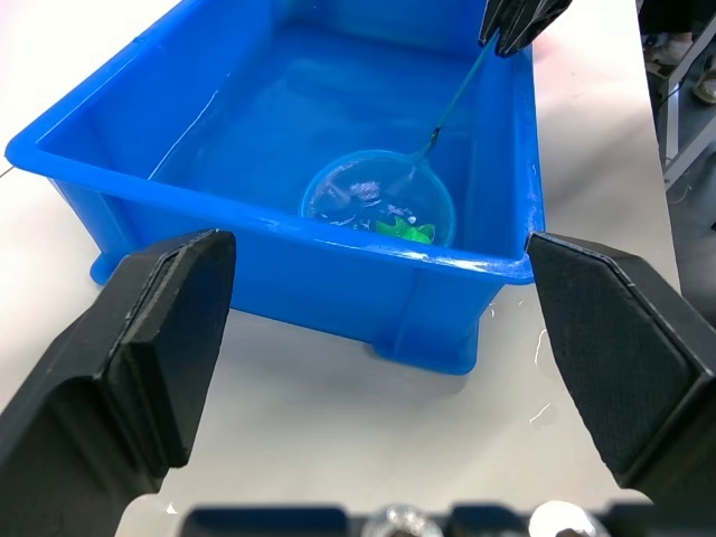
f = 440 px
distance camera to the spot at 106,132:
20.2 cm
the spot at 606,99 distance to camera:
38.0 cm
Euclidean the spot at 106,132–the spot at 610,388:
22.0 cm
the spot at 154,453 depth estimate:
6.4 cm
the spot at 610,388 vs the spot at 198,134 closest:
the spot at 610,388
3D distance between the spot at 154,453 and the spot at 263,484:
13.5 cm
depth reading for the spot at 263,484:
18.3 cm
